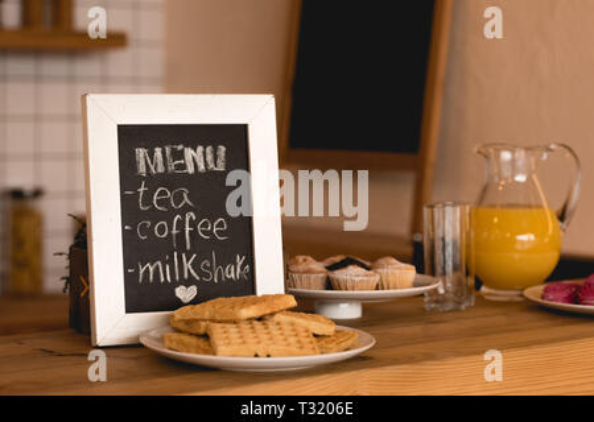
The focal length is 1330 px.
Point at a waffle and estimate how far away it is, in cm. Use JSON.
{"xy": [236, 307], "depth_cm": 144.8}
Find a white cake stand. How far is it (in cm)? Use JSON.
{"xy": [359, 297], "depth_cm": 165.9}
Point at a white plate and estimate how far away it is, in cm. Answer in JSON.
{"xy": [254, 363], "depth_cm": 137.1}
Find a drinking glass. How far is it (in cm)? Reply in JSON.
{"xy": [448, 255], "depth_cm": 180.2}
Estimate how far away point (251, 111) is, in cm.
159.2
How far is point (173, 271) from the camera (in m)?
1.54
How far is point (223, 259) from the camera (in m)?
1.57
